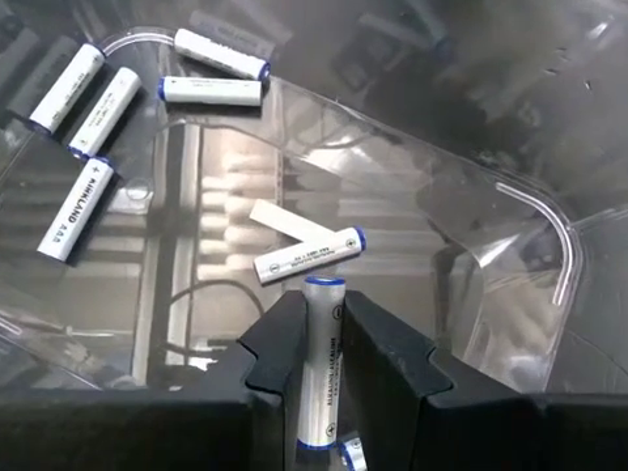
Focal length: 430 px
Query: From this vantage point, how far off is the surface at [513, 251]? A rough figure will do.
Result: About 18 cm from the camera.
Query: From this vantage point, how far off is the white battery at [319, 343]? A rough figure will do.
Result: About 10 cm from the camera.
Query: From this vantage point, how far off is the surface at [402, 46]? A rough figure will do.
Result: About 20 cm from the camera.
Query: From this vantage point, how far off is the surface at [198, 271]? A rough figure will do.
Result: About 16 cm from the camera.
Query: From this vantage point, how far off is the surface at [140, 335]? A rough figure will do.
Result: About 16 cm from the camera.
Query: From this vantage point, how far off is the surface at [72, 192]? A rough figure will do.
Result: About 16 cm from the camera.
